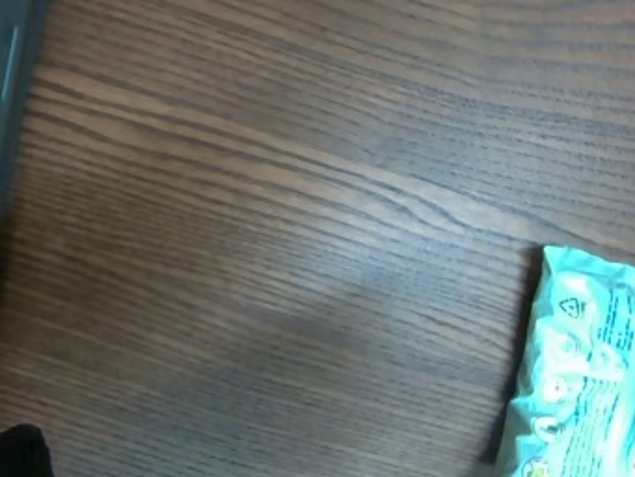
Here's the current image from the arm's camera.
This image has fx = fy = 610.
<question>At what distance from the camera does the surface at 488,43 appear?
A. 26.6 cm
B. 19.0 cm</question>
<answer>A</answer>
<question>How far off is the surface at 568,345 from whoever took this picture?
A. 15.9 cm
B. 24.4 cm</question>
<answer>B</answer>
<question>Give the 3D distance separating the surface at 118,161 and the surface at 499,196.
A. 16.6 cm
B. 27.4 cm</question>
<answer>A</answer>
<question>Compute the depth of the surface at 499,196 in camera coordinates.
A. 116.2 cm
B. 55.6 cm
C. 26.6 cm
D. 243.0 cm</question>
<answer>C</answer>
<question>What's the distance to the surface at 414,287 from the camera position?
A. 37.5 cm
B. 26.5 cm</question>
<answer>B</answer>
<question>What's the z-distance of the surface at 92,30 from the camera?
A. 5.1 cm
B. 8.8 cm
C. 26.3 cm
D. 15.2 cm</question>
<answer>C</answer>
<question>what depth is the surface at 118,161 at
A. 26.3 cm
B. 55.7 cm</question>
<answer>A</answer>
